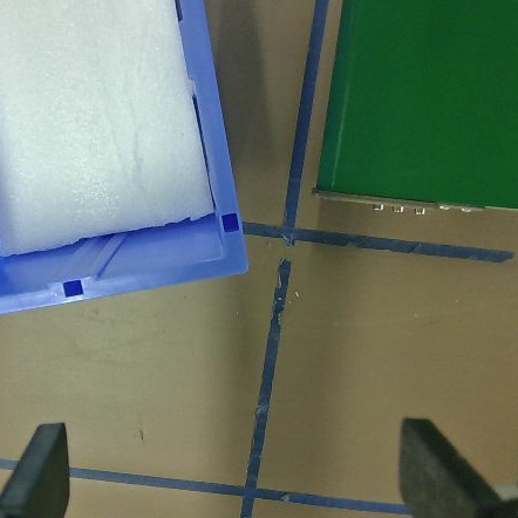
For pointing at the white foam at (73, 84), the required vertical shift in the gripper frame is up.
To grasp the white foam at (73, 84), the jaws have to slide left.
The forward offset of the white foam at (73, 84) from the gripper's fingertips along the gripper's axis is 9.9 inches.
